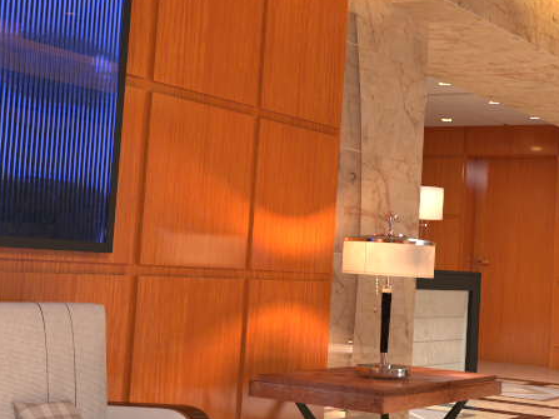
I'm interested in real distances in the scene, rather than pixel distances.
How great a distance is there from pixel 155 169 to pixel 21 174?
0.81m

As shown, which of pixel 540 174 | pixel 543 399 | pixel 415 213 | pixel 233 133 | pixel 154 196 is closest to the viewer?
pixel 154 196

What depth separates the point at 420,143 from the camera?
7004 mm

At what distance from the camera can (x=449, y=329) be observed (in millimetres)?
10963

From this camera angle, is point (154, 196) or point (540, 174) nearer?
point (154, 196)

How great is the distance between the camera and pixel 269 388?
5.16m

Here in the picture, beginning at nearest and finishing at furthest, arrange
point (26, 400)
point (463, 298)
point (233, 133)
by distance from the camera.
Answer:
point (26, 400), point (233, 133), point (463, 298)

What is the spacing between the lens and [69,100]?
439 cm

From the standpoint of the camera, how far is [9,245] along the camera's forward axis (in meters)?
4.16

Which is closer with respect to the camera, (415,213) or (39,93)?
(39,93)

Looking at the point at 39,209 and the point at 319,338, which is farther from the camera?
the point at 319,338

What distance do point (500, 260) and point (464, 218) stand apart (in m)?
0.74

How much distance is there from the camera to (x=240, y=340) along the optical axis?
546cm

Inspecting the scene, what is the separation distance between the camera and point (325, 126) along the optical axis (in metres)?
6.04

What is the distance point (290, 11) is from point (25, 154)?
1.97m

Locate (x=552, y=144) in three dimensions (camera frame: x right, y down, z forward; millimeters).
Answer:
(3447, -820, 13802)

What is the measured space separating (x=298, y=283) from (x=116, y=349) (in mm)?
1358

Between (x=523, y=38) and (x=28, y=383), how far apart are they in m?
4.69

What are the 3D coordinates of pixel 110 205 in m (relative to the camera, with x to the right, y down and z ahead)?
(-0.69, -0.02, 4.58)

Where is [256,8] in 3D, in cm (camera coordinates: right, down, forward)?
(-11, -100, 546)

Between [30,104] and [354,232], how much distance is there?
259 centimetres

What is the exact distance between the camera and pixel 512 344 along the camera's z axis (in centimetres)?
1431

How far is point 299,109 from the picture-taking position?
19.0 feet
